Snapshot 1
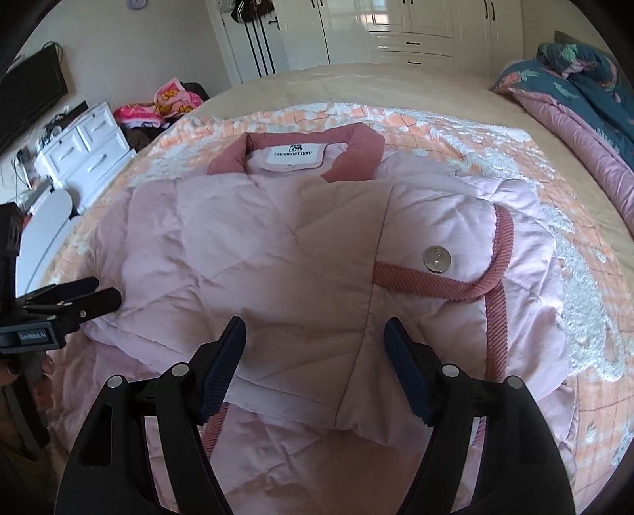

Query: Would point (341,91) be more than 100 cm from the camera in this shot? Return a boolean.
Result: False
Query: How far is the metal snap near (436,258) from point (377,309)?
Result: 4 cm
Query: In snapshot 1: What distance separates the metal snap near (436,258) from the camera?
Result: 11 cm
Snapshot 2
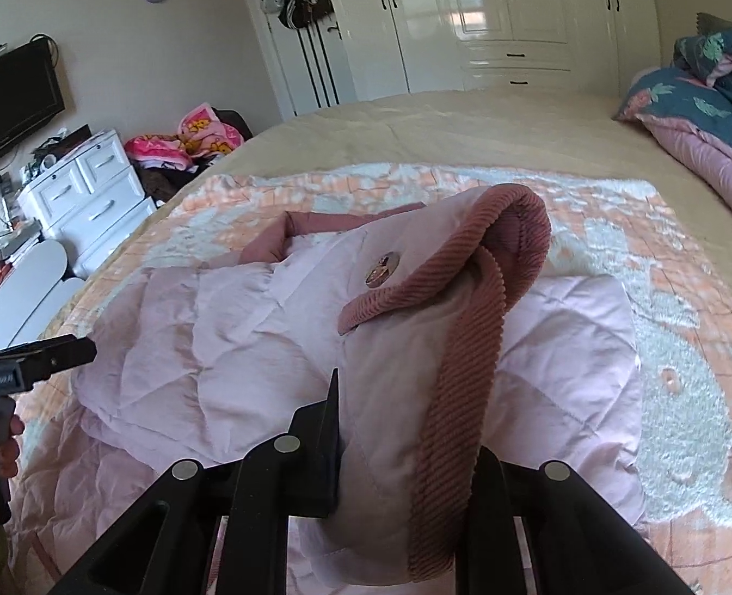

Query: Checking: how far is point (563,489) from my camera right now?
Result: 6 cm
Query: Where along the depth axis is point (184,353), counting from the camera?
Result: 21 cm
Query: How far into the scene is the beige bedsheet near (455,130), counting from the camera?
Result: 74 cm
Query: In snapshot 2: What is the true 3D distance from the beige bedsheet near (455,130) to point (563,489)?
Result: 84 cm
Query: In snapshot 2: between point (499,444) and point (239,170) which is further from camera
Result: Point (239,170)
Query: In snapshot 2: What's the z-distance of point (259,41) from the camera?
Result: 244 cm
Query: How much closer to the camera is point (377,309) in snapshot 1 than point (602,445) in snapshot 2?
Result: 2 cm
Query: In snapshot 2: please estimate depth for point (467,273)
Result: 9 cm
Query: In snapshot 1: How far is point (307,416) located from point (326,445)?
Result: 3 cm
